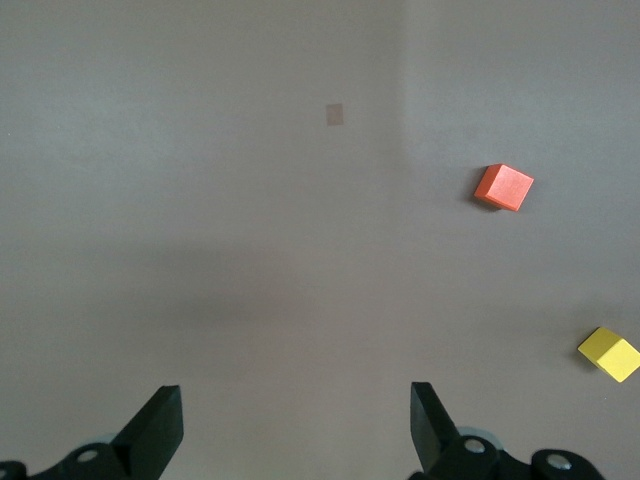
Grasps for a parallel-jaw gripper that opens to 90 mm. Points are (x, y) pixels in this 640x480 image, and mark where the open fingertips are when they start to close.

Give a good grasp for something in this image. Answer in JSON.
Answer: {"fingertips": [[483, 214], [513, 160]]}

